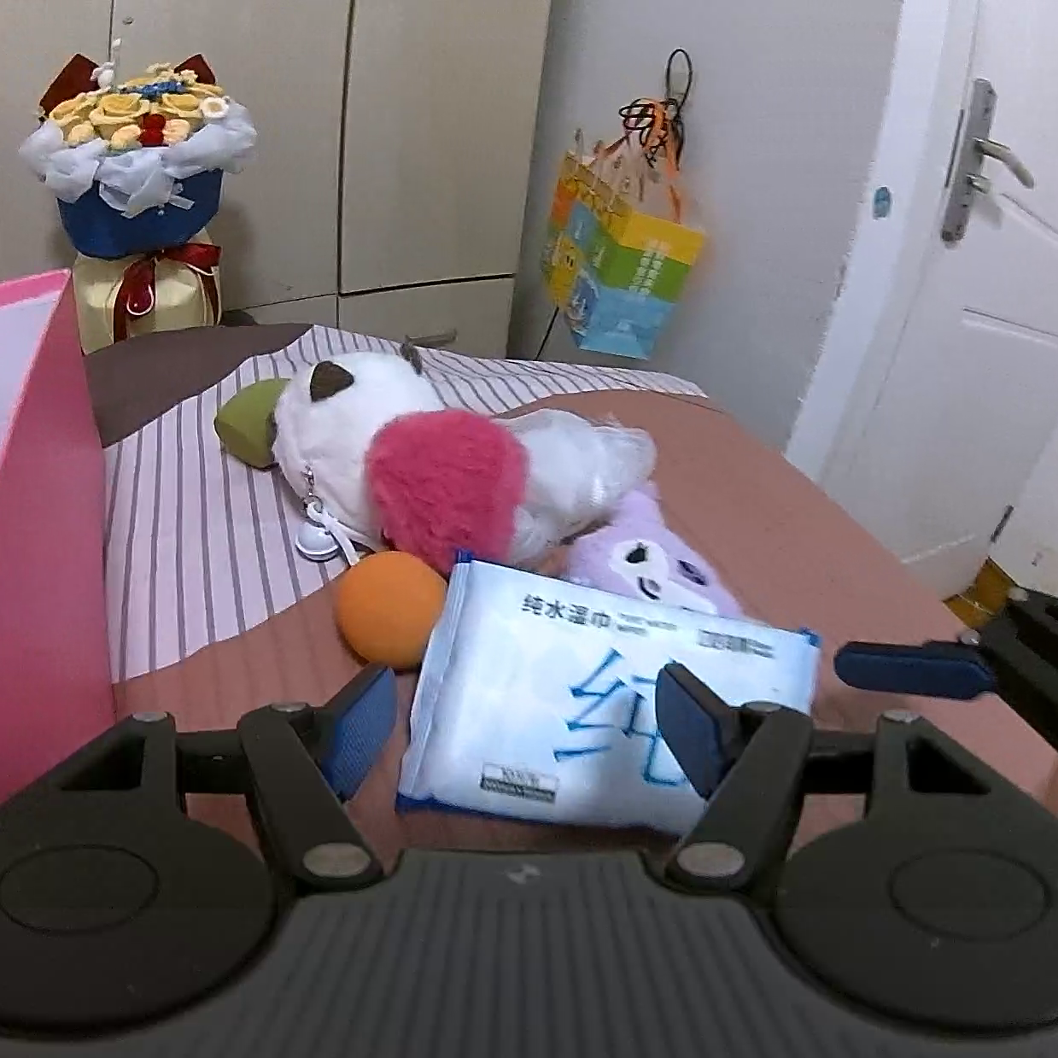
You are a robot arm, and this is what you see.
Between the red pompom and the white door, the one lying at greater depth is the white door.
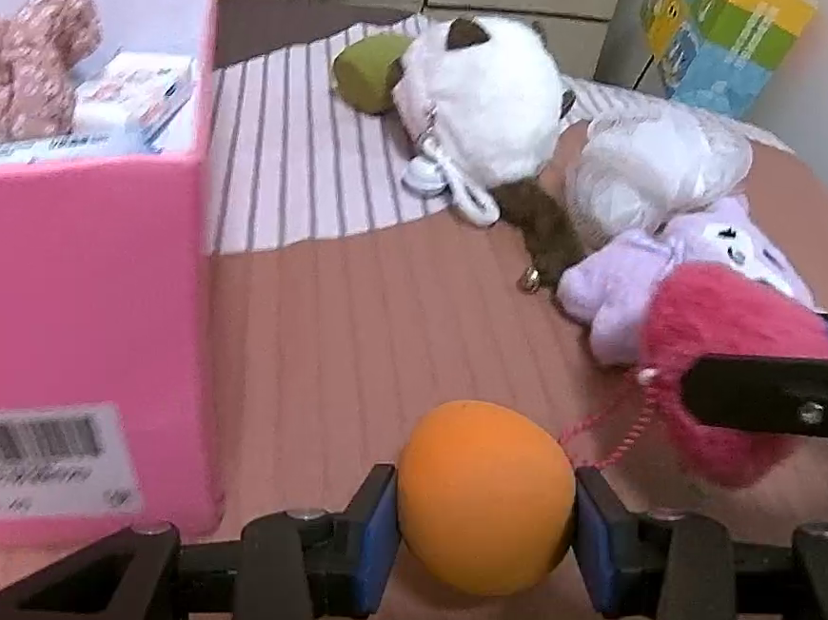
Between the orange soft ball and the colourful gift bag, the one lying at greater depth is the colourful gift bag.
